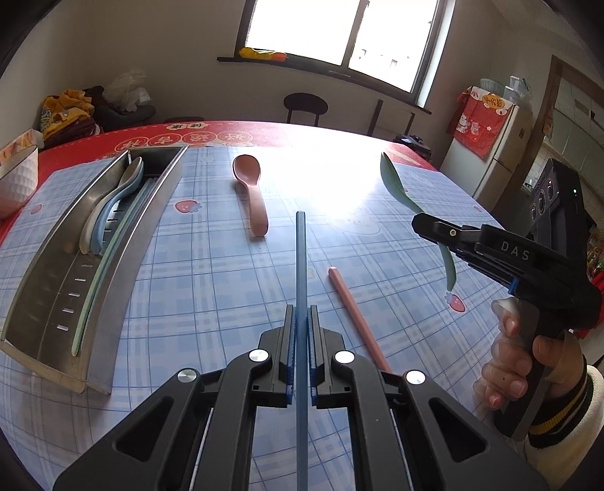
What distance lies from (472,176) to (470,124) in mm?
432

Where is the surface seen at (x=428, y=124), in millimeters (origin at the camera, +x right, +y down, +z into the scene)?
(1041, -1031, 1476)

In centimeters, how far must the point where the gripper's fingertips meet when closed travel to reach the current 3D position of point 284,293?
4.5

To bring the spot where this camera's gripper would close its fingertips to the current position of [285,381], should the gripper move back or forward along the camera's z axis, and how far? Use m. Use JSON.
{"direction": "back", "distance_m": 0.060}

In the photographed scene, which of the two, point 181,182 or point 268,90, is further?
point 268,90

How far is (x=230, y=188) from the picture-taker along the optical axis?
0.27m

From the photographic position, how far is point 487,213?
45.7 cm

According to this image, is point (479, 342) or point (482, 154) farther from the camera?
point (482, 154)

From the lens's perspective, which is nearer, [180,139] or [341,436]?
[341,436]

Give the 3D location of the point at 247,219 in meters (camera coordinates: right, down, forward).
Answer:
(-0.053, -0.032, 0.228)

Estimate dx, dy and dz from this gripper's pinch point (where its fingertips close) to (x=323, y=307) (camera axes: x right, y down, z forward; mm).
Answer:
(18, 8, 41)

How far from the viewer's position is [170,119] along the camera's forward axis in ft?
3.00

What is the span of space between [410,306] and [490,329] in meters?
0.12

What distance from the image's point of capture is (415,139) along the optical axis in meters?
1.23

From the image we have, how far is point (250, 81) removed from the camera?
3.162ft

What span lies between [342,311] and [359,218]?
0.14m

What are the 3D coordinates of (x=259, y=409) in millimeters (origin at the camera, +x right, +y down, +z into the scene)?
(-23, 90, 109)

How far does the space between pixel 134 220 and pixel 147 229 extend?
3.1 cm

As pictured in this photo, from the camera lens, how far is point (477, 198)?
1365 millimetres

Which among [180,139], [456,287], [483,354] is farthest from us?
[180,139]

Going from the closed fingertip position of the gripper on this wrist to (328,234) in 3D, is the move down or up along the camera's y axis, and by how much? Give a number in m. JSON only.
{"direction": "up", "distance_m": 0.052}

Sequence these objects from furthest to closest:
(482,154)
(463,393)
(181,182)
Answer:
(482,154) > (181,182) > (463,393)

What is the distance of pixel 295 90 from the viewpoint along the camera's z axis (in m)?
1.08

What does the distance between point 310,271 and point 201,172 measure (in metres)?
0.21

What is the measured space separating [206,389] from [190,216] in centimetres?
18.8

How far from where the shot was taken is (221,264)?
181 mm

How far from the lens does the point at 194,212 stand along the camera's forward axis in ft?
0.73
